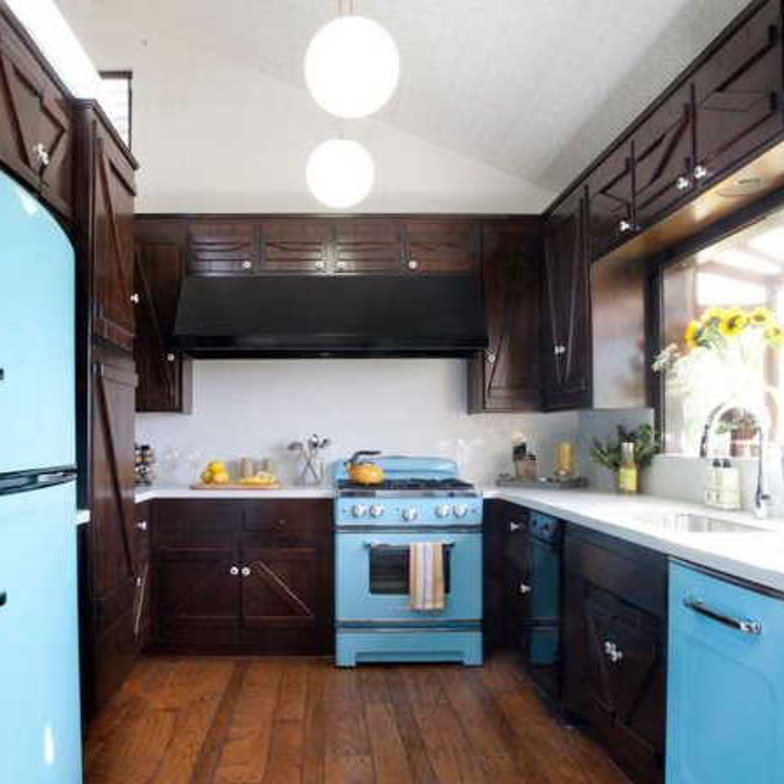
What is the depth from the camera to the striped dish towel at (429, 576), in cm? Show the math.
Edges: (426, 541), (427, 611)
Physical span parallel to the image plane ≈ 36.8 cm
Span in pixels = √((427 − 426)² + (611 − 541)²) = 70 px
Focal length ≈ 600 px
Distance = focal length × physical span / span in pixels = 600 × 36.8 / 70 = 315.4 cm
